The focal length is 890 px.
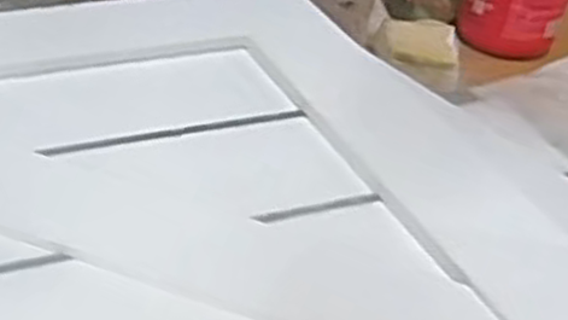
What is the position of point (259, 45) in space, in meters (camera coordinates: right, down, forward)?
(-0.010, -0.045, 0.353)

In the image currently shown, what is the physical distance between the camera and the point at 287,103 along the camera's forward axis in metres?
0.322

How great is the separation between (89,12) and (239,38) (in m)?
0.060

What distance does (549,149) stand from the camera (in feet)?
2.257

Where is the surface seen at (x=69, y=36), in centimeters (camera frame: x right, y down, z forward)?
(-8.2, -4.8, 33.7)

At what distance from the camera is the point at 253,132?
30.3 centimetres

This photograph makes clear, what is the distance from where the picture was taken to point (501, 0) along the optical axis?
2.609ft

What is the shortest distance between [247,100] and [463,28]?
558mm

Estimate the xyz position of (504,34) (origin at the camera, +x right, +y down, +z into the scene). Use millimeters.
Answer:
(184, -107, 809)

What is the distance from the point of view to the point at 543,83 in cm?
79.8

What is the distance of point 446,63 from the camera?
0.724m

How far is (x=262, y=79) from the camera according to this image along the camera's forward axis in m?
0.334

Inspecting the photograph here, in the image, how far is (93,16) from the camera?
34.9 centimetres

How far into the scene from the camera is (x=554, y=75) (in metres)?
0.805
